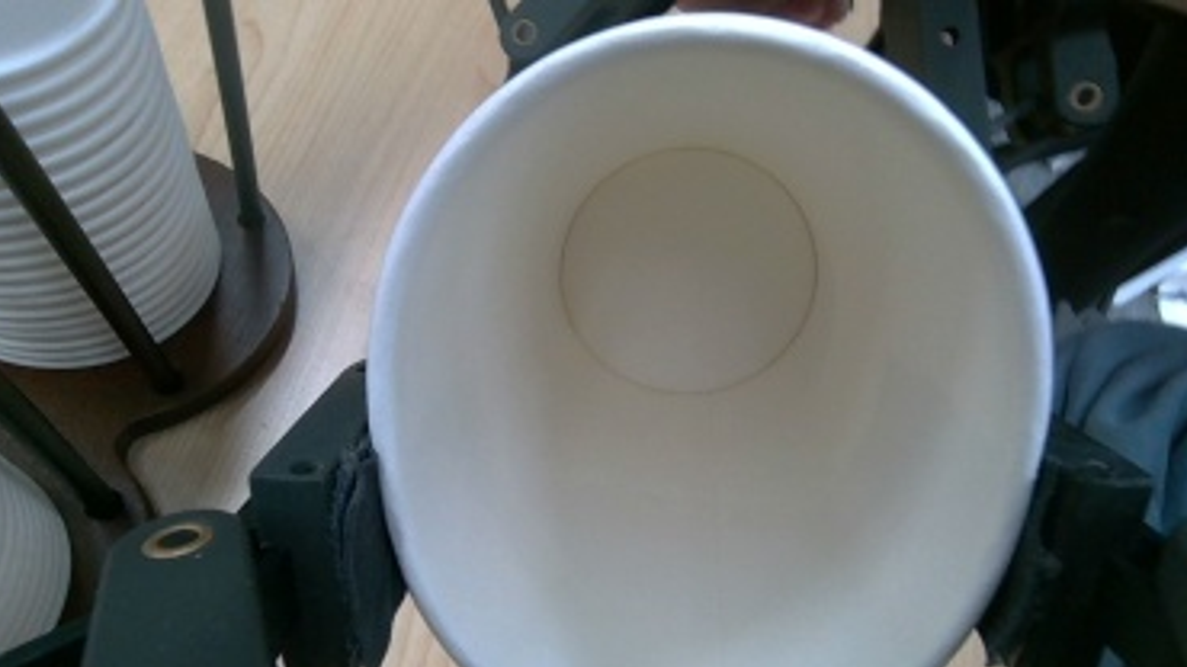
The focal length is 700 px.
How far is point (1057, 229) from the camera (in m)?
0.430
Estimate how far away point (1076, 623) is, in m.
0.072
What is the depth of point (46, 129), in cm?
13.7
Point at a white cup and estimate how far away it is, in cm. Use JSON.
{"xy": [688, 565], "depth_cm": 9.7}
